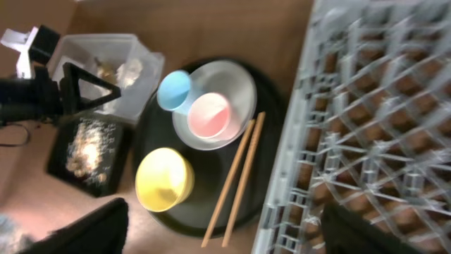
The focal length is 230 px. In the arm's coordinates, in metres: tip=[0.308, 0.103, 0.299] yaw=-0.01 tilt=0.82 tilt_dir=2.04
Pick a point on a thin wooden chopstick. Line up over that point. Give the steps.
Thin wooden chopstick: pixel (256, 136)
Spot straight below the gripper: (309, 196)
Gap right in the picture: about -0.084 m
Gap up in the picture: about 0.103 m
Picture right, in the arm's axes = (cos(yaw), sin(yaw)) = (cos(-0.01), sin(-0.01)) = (1.000, -0.010)
Picture up, in the arm's axes = (-sin(yaw), cos(yaw)) = (0.010, 1.000)
Move = gap right * picture right + gap up * picture up = -0.084 * (1.000, -0.010) + 0.103 * (0.010, 1.000) = (-0.083, 0.104) m
Goal = tip + move = (0.308, 0.103) + (-0.083, 0.104) = (0.225, 0.207) m
Length of the move = sqrt((-0.083)^2 + 0.104^2) = 0.133 m
Lined up before moving (within 0.02 m)? 0.133 >= 0.02, so no
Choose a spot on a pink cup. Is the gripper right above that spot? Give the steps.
Pink cup: pixel (213, 123)
Spot straight below the gripper: (309, 196)
Gap right in the picture: about -0.139 m
Gap up in the picture: about 0.120 m
Picture right, in the arm's axes = (cos(yaw), sin(yaw)) = (cos(-0.01), sin(-0.01)) = (1.000, -0.010)
Picture up, in the arm's axes = (-sin(yaw), cos(yaw)) = (0.010, 1.000)
Move = gap right * picture right + gap up * picture up = -0.139 * (1.000, -0.010) + 0.120 * (0.010, 1.000) = (-0.138, 0.121) m
Goal = tip + move = (0.308, 0.103) + (-0.138, 0.121) = (0.170, 0.224) m
Length of the move = sqrt((-0.138)^2 + 0.121^2) = 0.184 m
Lined up (within 0.02 m)? 0.184 >= 0.02, so no
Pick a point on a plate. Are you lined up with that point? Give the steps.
Plate: pixel (220, 77)
Spot straight below the gripper: (309, 196)
Gap right in the picture: about -0.160 m
Gap up in the picture: about 0.240 m
Picture right, in the arm's axes = (cos(yaw), sin(yaw)) = (cos(-0.01), sin(-0.01)) = (1.000, -0.010)
Picture up, in the arm's axes = (-sin(yaw), cos(yaw)) = (0.010, 1.000)
Move = gap right * picture right + gap up * picture up = -0.160 * (1.000, -0.010) + 0.240 * (0.010, 1.000) = (-0.158, 0.242) m
Goal = tip + move = (0.308, 0.103) + (-0.158, 0.242) = (0.150, 0.345) m
Length of the move = sqrt((-0.158)^2 + 0.242^2) = 0.289 m
Lined up (within 0.02 m)? 0.289 >= 0.02, so no
